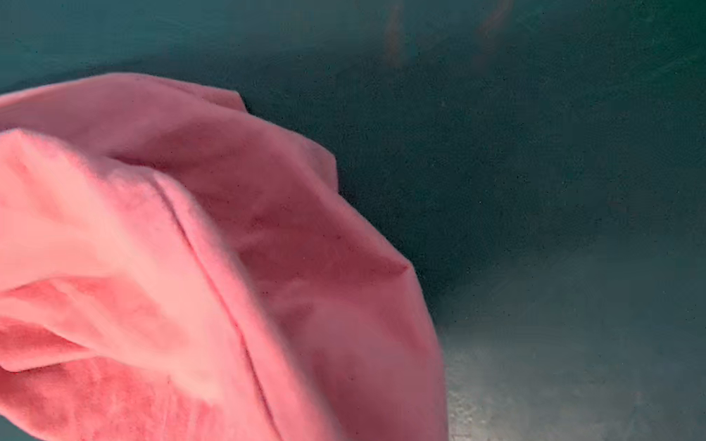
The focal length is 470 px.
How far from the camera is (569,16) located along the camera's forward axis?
0.21 metres

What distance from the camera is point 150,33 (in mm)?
269

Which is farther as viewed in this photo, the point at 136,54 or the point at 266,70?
the point at 136,54

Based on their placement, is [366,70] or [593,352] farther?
[366,70]

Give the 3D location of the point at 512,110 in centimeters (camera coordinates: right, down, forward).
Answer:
(7.2, -4.6, 21.4)

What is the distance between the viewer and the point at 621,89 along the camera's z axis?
0.20 m

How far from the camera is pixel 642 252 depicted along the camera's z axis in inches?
7.71

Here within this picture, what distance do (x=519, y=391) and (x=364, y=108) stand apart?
14.1cm

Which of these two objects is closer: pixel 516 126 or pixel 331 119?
pixel 516 126

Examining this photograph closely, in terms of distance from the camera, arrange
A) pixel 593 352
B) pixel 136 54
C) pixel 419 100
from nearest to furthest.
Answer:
1. pixel 593 352
2. pixel 419 100
3. pixel 136 54

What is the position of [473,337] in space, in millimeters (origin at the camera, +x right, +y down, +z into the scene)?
(54, 50, 212)

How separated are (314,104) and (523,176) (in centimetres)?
10.5

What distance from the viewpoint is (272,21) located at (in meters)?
0.25

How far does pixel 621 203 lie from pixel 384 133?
0.11 meters

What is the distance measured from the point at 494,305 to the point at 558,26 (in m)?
0.12

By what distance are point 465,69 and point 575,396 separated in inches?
5.64

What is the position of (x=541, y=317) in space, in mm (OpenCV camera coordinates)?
(82, 40, 205)

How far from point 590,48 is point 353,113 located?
0.11 meters

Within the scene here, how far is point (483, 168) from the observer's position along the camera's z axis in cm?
21.6

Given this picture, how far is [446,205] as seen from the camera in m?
0.22

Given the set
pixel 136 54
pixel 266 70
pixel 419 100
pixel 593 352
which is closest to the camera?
pixel 593 352

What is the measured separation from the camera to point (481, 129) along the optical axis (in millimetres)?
217

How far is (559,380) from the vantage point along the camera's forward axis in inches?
7.91
